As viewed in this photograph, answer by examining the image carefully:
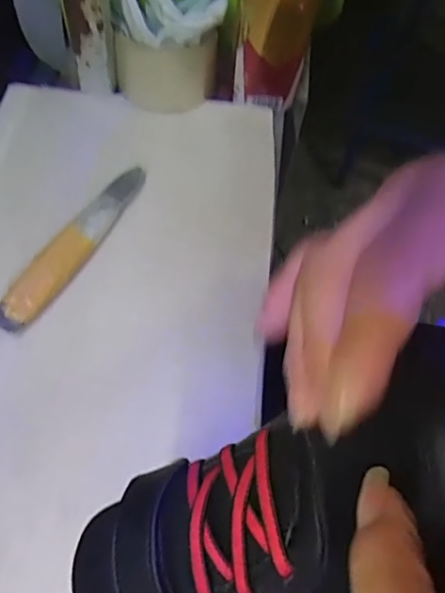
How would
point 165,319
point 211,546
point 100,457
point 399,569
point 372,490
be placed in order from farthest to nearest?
point 165,319 → point 100,457 → point 211,546 → point 372,490 → point 399,569

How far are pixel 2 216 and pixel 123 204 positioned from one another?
3.73 inches

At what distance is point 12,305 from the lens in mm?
378

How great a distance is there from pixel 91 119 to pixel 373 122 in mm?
1690

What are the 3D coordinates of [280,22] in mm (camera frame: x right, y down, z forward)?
(48, -229, 438)

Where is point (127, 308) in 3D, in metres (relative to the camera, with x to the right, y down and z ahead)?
(-0.069, 0.007, 0.399)

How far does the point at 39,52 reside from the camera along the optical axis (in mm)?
507

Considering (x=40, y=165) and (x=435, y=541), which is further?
(x=40, y=165)

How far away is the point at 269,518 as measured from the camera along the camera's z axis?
193mm

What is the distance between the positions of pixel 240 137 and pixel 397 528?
419 mm

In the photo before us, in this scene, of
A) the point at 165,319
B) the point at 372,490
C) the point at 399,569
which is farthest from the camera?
the point at 165,319

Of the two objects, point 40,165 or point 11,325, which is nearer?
point 11,325

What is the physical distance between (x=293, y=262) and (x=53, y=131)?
33.0cm

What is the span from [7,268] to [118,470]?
0.168 m

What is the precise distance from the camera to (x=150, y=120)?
0.495m

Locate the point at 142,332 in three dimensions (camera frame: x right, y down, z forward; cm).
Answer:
(-5.7, 2.4, 39.5)

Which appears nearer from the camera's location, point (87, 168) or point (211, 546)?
point (211, 546)

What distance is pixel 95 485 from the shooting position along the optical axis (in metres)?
0.348

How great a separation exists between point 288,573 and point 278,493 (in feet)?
0.075

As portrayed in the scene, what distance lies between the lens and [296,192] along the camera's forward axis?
1485 millimetres

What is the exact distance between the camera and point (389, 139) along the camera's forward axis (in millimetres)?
2027

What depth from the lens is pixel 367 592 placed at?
13.3cm

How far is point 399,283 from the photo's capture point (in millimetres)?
153
